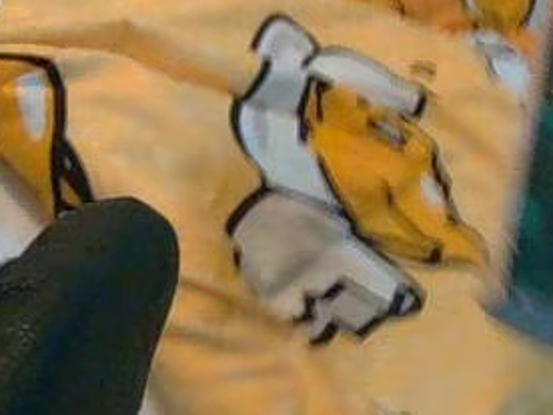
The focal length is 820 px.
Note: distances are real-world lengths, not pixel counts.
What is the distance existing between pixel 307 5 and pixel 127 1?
0.148m

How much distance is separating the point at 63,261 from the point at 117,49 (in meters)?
0.388

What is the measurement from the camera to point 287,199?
1.411ft

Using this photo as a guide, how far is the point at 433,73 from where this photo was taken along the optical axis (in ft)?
2.022

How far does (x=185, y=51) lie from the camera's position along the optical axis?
1.554 feet

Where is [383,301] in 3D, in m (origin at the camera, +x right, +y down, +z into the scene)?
(0.055, 0.049, 0.421)

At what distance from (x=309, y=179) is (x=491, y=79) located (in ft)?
0.877

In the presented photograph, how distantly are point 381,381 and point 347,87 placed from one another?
21.7 centimetres

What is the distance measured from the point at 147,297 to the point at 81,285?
0.015m

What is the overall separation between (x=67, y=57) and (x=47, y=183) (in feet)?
0.247

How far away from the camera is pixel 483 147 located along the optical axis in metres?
0.558

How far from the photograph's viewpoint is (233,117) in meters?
0.451

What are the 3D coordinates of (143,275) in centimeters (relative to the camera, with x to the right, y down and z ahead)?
(-1.4, 0.8, 9.2)

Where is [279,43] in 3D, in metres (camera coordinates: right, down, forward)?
(0.002, -0.115, 0.574)

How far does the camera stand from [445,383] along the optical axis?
388 mm

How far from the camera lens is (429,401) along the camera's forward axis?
0.375 metres

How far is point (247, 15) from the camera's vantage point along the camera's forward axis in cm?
58.5

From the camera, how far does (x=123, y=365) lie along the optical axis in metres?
0.085
